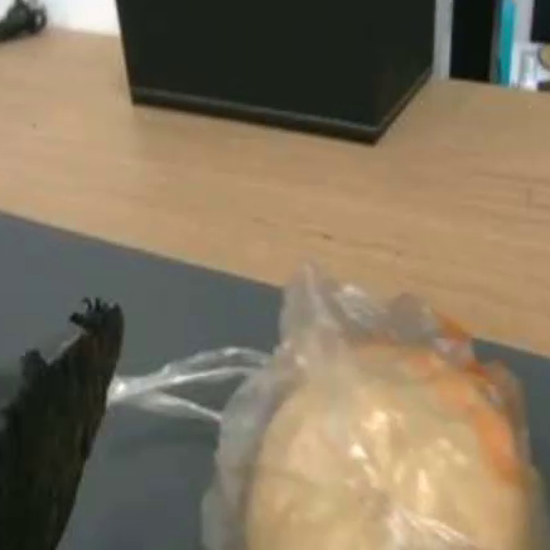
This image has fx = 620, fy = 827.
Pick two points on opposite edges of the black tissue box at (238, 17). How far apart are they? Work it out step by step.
True size ~ 22.8 cm
Edge pixels: (117, 16), (434, 21)
Size in the image = sqrt((434 - 117)**2 + (21 - 16)**2) = 317 px
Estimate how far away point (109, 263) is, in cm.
30.1
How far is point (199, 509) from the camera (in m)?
0.195
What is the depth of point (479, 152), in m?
0.369
